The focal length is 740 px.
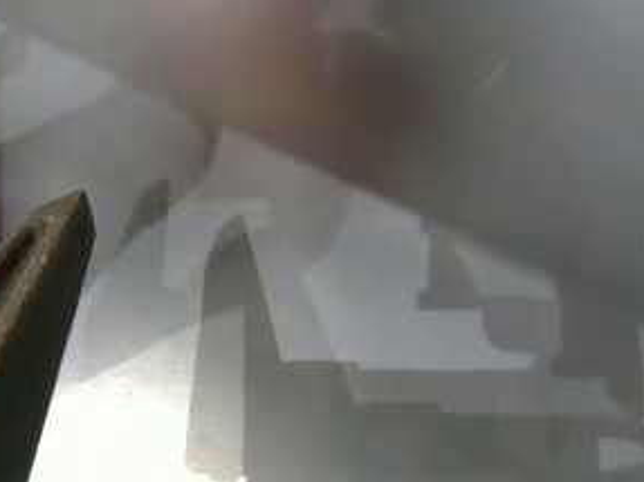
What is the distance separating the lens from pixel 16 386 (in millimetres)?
89

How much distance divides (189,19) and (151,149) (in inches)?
1.63

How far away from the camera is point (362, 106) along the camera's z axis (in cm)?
20.1

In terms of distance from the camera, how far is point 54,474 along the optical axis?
0.181m

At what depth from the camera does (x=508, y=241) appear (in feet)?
0.624

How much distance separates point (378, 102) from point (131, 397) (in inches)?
3.99

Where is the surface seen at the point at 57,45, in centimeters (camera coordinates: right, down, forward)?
(-7.7, -5.7, 21.4)

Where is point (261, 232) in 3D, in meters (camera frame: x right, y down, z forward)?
(-0.016, -0.002, 0.195)

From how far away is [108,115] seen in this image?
0.681 ft

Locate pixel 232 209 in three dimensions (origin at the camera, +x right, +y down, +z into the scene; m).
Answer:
(-0.024, -0.008, 0.197)

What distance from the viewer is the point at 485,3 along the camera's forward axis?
206 millimetres

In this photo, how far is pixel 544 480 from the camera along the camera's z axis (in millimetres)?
174

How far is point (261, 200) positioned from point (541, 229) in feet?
0.242

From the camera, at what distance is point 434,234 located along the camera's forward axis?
0.630 feet

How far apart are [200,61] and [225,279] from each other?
0.064m

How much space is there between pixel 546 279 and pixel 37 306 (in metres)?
0.131

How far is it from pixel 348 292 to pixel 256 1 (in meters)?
0.090

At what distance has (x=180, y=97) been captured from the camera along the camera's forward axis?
207mm
